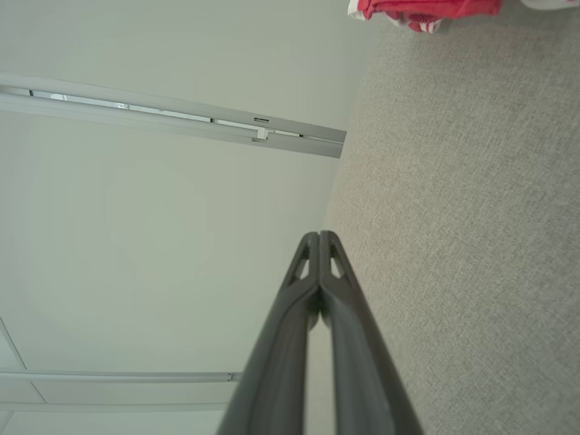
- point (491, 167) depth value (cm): 17.3
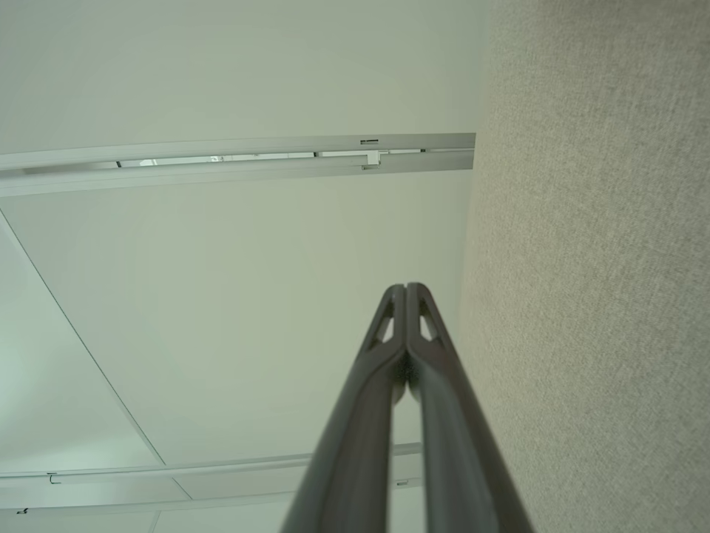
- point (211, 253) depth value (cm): 76.2
